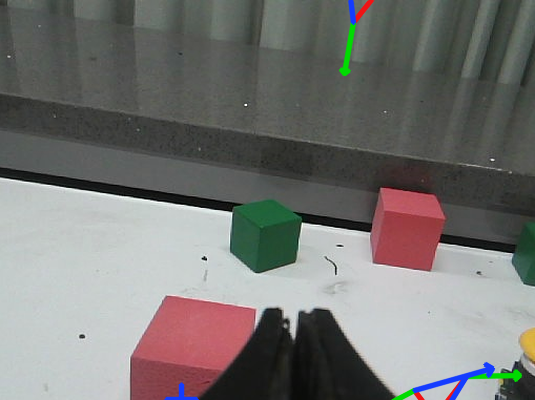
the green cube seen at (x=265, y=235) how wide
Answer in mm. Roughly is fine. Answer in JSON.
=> {"answer_mm": 65}
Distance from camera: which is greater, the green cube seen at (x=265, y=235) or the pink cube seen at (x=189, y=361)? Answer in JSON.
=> {"answer": "green cube"}
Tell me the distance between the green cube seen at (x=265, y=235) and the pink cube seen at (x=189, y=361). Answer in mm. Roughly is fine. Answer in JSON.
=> {"answer_mm": 200}
